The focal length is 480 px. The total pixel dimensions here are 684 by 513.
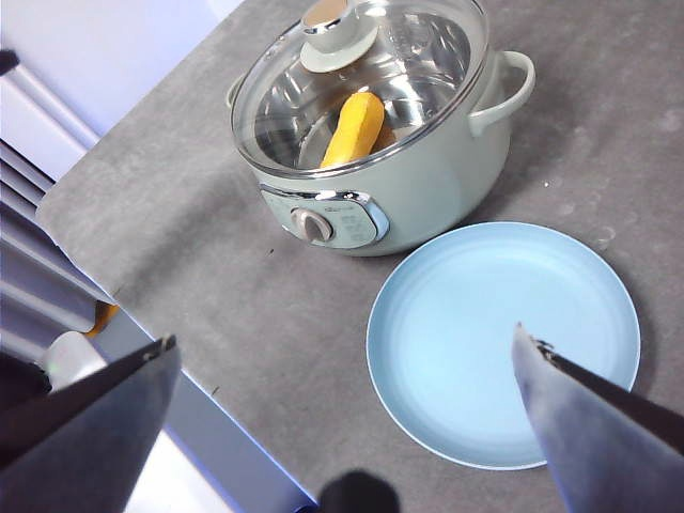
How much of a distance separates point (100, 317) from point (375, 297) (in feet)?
4.82

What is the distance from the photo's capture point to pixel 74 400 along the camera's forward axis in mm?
90

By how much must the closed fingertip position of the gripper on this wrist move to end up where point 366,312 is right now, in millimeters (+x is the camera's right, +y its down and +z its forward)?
(14, 28, 311)

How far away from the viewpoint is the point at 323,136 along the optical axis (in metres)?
0.50

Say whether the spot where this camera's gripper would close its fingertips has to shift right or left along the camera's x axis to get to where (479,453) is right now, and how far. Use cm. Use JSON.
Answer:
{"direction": "right", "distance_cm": 9.0}

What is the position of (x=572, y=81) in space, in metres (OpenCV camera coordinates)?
(0.230, -0.180, 0.502)

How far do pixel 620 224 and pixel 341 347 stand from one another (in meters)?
0.26

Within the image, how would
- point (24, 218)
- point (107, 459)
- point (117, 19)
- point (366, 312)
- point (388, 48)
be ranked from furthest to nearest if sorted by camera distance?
point (24, 218) > point (117, 19) > point (388, 48) > point (366, 312) > point (107, 459)

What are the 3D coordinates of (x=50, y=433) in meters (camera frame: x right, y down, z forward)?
(-0.049, 0.030, 0.080)

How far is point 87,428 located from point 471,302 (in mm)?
351

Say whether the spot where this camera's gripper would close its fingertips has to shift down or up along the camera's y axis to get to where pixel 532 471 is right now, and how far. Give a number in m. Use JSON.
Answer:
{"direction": "down", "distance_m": 0.122}

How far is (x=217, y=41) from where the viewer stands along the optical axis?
2.776 ft

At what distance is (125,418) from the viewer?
10.1cm

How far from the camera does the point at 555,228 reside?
1.380ft

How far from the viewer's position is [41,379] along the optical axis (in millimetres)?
534

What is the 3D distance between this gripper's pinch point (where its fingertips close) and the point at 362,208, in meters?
0.25

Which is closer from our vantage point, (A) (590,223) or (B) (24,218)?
(A) (590,223)

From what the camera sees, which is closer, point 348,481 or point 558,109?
point 348,481

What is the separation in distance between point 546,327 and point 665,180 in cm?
16.8

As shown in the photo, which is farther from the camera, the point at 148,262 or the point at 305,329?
the point at 148,262

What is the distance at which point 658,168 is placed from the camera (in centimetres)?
41.5

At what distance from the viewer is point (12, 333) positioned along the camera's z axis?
1411 mm

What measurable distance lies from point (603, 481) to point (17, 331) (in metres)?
1.69

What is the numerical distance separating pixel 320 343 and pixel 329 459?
101 mm

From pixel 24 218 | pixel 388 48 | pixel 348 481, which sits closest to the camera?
pixel 348 481

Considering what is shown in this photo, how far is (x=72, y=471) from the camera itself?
0.281 ft

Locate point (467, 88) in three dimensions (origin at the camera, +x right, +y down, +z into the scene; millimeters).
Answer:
(86, -123, 357)
